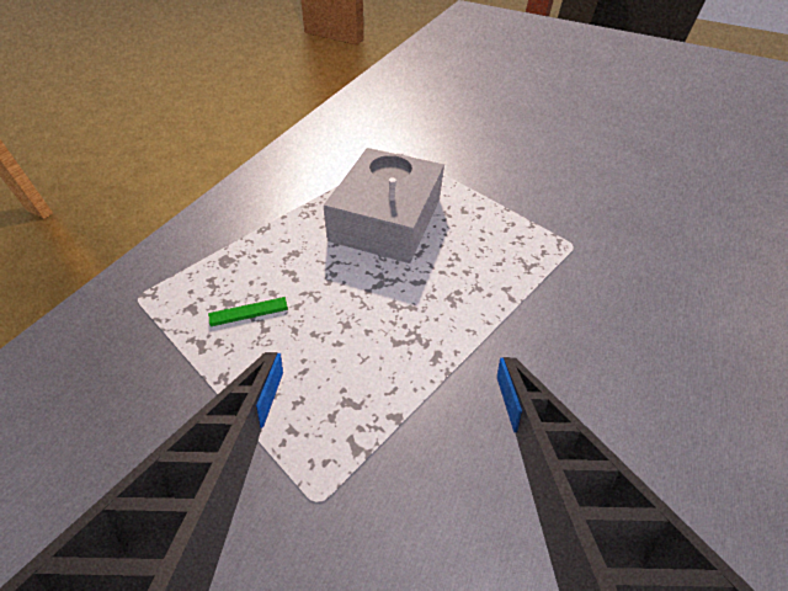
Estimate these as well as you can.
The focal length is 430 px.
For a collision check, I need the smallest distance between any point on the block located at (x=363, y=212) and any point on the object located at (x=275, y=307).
8.7 centimeters
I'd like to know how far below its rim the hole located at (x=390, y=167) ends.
0.9 centimeters
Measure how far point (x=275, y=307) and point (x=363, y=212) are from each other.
12.3 centimeters
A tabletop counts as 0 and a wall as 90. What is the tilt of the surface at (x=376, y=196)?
0°
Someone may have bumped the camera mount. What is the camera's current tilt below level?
50°
